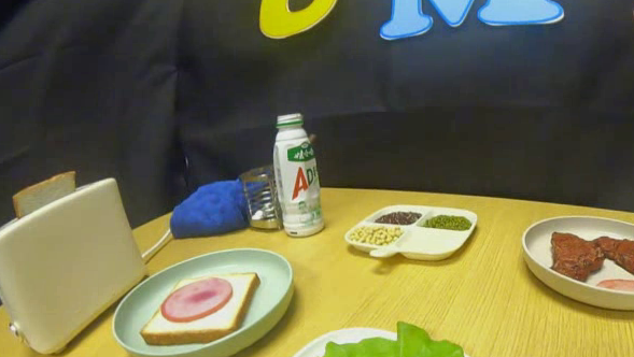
Can you tell if the spot at pixel 247,201 is more than 300 mm away from the camera? True or false?
true
When you look at this picture and think about how far things are from the camera, which would you say is nearer, the spot at pixel 185,51 or the round plate near 597,299? If something is missing from the image, reply none.
the round plate near 597,299
Give a pixel on the blue cloth, and its distance along the optical axis in mm. If something is missing from the image, reply none.
210,210, 636 mm
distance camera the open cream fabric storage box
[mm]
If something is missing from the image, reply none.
none
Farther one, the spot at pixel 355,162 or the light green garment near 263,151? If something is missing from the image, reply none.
none
Given the spot at pixel 410,132 and the white bottle, return the one closer to the camera. If something is missing from the image, reply none.
the white bottle
